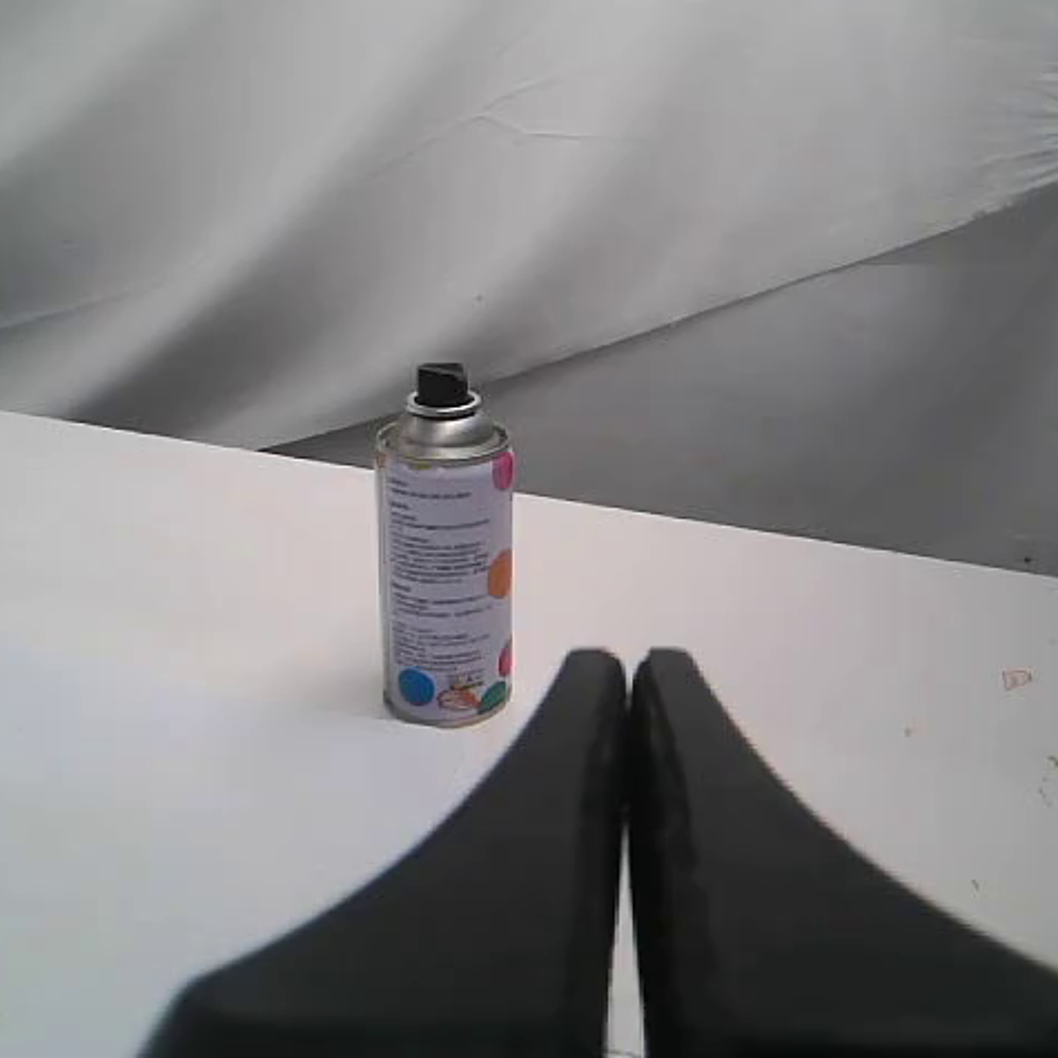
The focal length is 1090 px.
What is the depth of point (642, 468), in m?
1.04
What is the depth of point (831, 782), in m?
0.47
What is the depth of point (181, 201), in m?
1.04
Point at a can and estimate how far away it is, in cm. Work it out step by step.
Location: (448, 573)
Opposite edges: (445, 364), (445, 727)
Size in pixels = 727 - 364 = 363 px
Actual size ≈ 16.4 cm
Distance from the camera = focal length * actual size / size in pixels = 1090 * 16.4 / 363 = 49.2 cm
